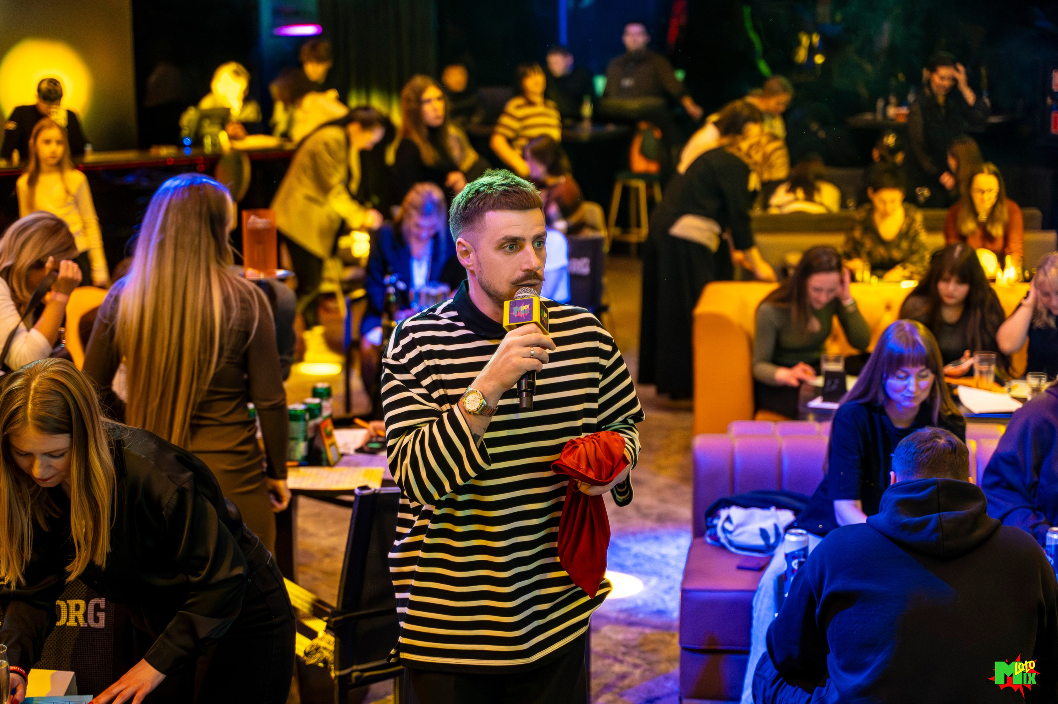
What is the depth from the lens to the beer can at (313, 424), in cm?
645.0
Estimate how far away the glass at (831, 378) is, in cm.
732.0
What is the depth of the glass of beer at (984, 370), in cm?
750.0
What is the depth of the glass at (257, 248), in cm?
670.0
